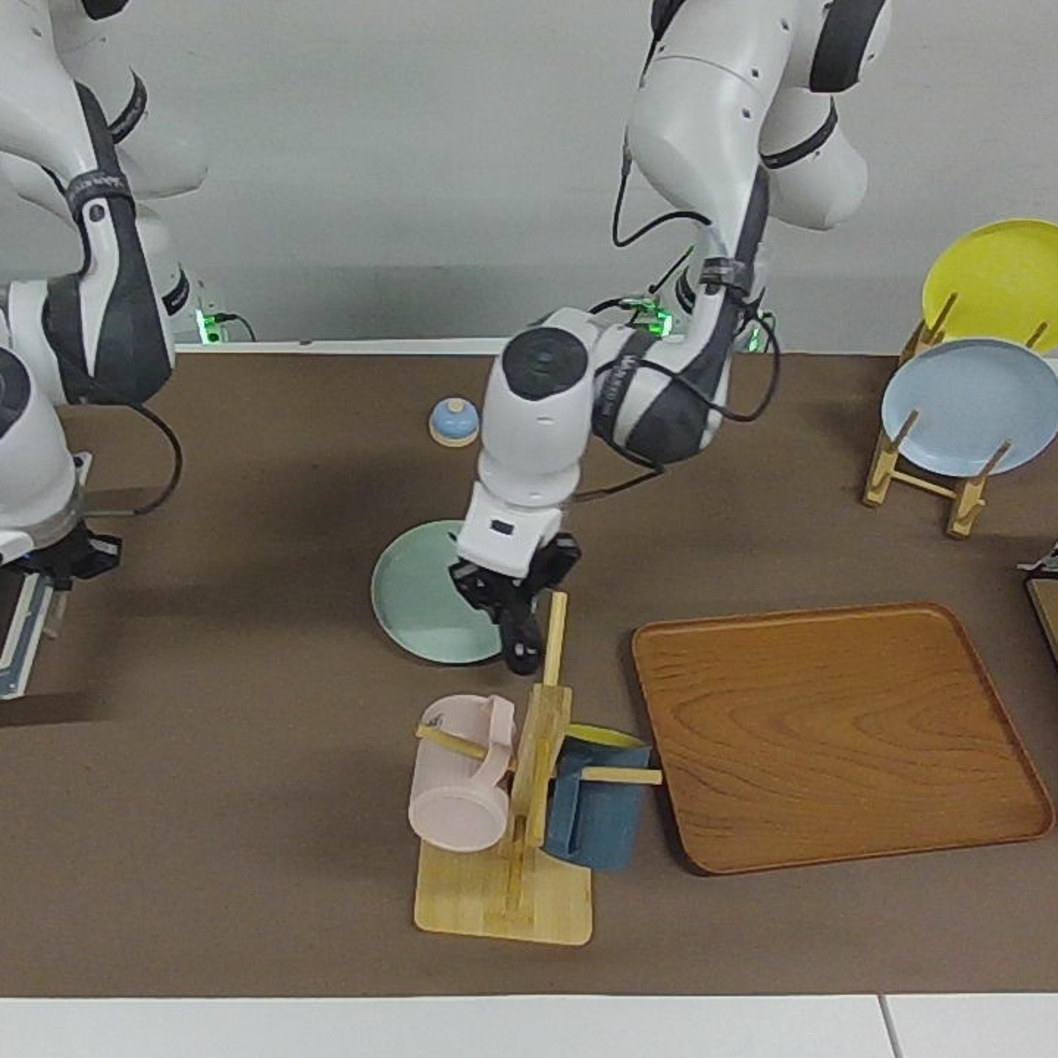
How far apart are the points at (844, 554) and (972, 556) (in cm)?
15.6
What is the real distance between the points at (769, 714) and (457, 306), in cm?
127.2
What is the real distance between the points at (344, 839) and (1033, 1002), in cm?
62.5
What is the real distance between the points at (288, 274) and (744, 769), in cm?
139.2
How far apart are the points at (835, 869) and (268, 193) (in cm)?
147.5
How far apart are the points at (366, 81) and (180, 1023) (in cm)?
143.1
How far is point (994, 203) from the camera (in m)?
1.815
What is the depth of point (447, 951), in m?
0.806
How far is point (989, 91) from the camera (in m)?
1.618
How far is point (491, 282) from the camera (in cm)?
193.3
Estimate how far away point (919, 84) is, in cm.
160.9
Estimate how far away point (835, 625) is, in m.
0.999
